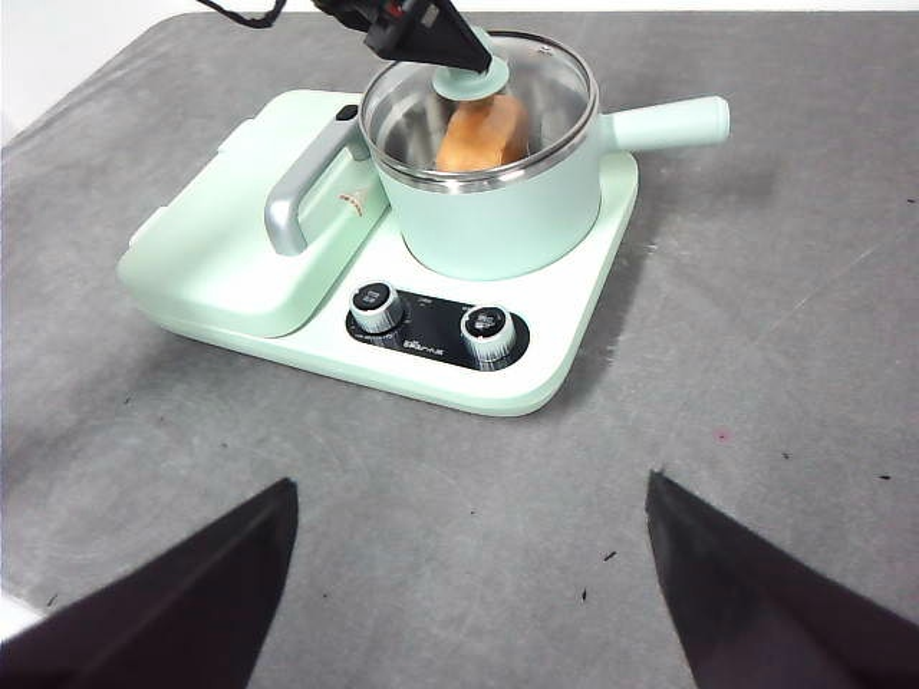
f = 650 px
**Question:** How far away from the viewer does the orange-brown potato sit, in inches? Number only. Write 'null' for anything that's not in the picture.
**Answer:** 16.5

